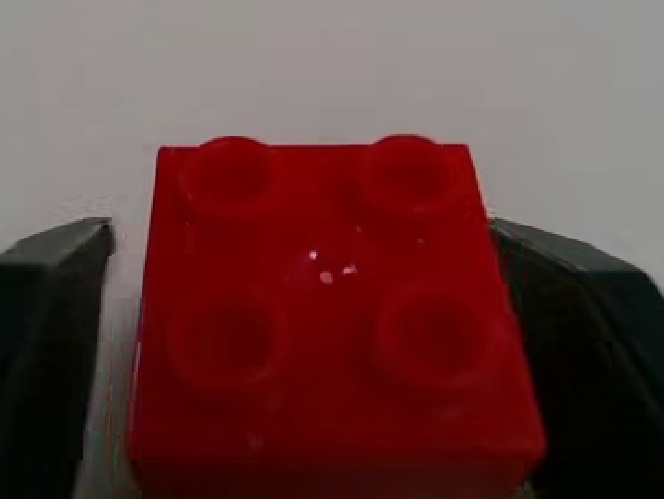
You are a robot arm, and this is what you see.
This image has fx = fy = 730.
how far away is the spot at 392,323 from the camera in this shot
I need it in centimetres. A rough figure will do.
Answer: Roughly 7 cm from the viewpoint.
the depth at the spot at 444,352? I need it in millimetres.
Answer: It's 69 mm away.
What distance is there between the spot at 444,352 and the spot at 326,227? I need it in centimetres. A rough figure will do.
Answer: I'd say 2 cm.
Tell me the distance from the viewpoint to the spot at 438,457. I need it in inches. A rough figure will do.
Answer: I'd estimate 3 in.
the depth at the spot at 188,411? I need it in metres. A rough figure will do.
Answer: It's roughly 0.06 m from the lens.
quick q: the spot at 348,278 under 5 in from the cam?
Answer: yes
